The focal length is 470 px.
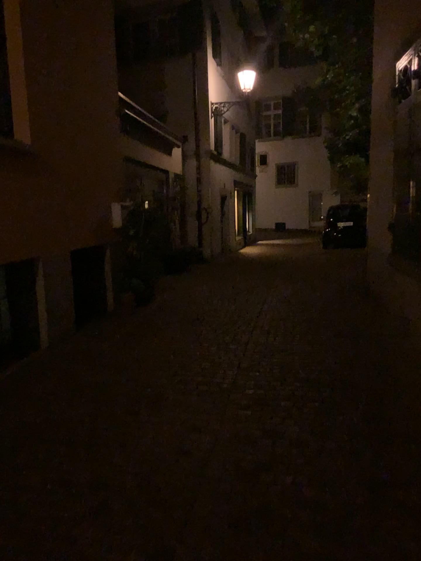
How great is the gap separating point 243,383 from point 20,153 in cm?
292

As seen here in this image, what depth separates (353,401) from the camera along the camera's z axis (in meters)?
3.48

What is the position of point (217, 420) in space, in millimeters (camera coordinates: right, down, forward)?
(52, 1023, 3254)

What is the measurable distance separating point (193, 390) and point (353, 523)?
5.99 feet

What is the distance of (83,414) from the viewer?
335cm

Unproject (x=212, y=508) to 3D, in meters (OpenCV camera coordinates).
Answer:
(0.02, 1.17, 2.33)

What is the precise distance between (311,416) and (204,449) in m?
0.85

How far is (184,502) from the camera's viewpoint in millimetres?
2385

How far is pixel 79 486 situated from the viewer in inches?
98.7

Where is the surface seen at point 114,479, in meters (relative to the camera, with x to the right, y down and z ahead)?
(-0.53, 1.13, 2.57)

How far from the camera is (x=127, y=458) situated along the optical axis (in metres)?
2.78

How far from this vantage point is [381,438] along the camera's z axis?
2.92 meters

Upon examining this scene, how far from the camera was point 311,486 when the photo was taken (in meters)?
2.47

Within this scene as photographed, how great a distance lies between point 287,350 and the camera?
4.77 m

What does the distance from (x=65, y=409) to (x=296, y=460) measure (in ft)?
5.61

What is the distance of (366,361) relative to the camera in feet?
14.2

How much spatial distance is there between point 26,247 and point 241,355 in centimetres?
235
